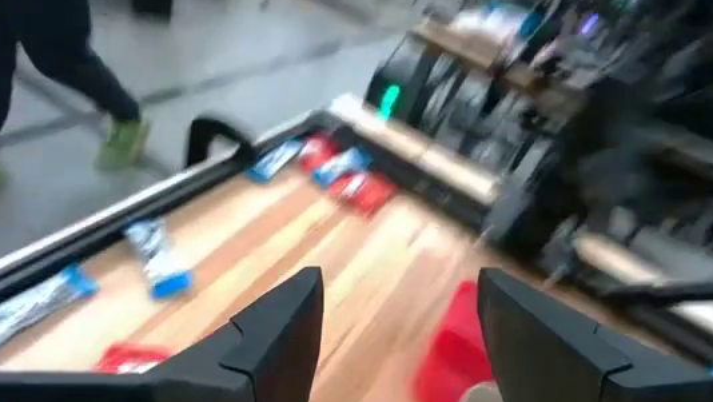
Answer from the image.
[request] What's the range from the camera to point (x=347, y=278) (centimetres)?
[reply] 47.9 cm
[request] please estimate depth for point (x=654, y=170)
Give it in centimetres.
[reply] 23.6 cm
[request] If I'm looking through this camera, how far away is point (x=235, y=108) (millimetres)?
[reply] 2425 mm
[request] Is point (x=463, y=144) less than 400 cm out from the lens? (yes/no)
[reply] yes
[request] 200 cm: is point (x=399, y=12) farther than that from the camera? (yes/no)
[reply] yes
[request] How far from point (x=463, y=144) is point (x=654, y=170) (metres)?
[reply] 2.361 m
